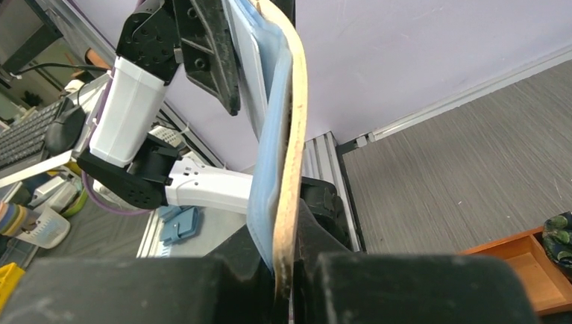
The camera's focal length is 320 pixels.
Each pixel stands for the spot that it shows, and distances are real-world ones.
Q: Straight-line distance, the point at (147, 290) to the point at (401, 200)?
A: 0.587 metres
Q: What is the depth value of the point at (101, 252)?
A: 2.576 metres
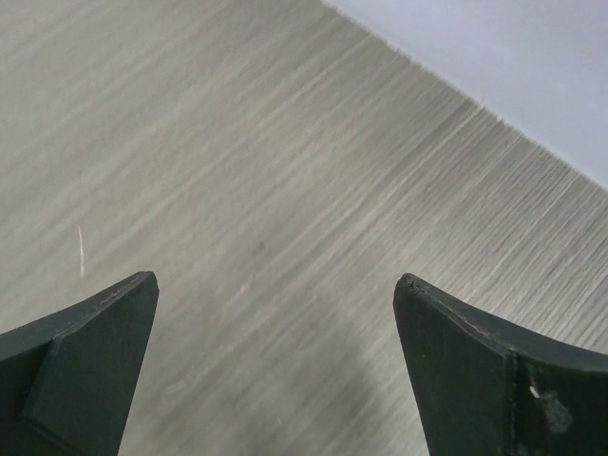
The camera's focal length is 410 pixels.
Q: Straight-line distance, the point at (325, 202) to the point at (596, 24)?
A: 0.156 metres
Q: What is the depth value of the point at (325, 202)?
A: 0.237 metres
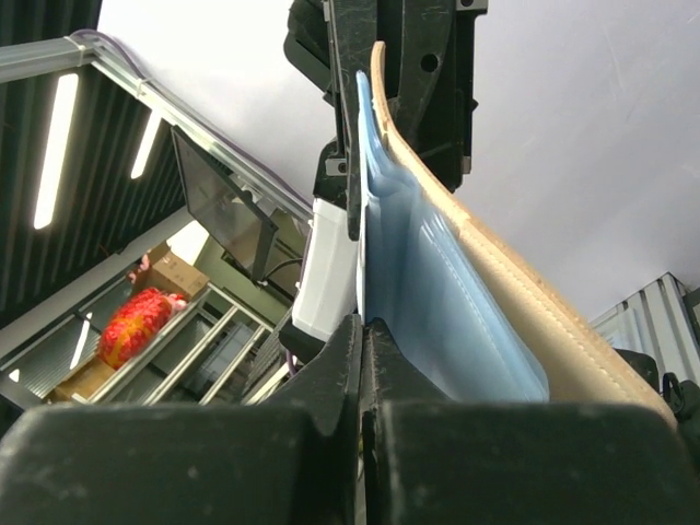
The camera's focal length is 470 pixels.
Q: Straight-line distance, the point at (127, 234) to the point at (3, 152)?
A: 1.768 metres
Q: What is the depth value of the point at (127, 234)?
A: 4.363 metres
